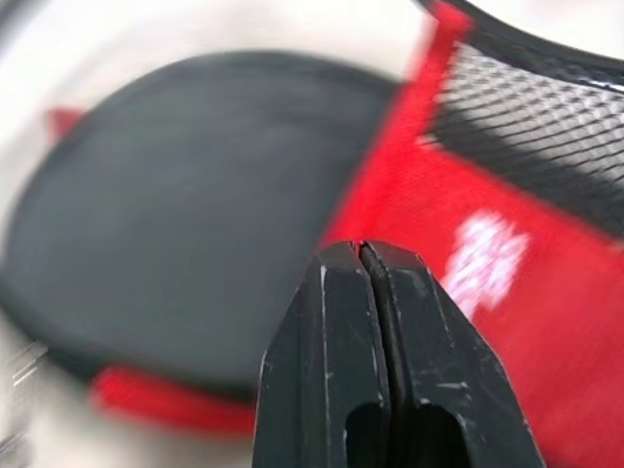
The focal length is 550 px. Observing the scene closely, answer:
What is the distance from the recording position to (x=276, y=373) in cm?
6.8

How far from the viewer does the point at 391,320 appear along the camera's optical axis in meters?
0.070

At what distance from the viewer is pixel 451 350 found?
67 millimetres

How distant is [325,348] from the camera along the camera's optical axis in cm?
6.5

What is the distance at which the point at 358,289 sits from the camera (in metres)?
0.074

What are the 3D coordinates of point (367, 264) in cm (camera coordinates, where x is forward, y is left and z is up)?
(8.2, -0.8, -0.5)

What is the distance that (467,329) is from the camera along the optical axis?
0.070m

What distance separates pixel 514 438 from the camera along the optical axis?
0.059 meters

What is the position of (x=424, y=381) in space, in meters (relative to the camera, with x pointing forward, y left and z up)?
(0.062, -0.013, -0.017)

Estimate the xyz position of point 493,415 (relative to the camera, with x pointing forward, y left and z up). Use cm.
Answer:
(6.0, -2.0, -2.0)

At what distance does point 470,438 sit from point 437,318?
1.7 centimetres

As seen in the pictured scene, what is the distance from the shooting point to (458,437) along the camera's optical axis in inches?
2.30

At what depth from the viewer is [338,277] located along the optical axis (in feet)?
0.251
